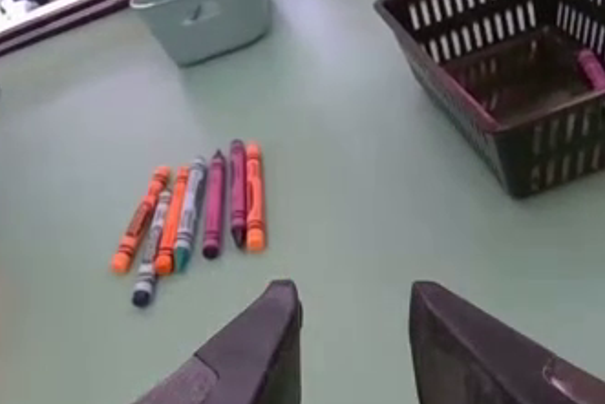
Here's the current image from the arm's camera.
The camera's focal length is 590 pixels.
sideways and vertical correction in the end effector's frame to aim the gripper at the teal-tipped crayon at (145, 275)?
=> Left 8.8 cm, then down 7.6 cm.
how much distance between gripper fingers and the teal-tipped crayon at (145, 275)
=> 20.4 cm.
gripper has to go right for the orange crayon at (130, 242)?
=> No.
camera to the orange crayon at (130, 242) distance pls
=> 31.6 cm.
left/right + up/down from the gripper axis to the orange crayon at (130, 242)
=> Left 10.1 cm, then down 6.9 cm.
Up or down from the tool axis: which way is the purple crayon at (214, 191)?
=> Down.
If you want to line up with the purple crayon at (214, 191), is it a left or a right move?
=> Left.
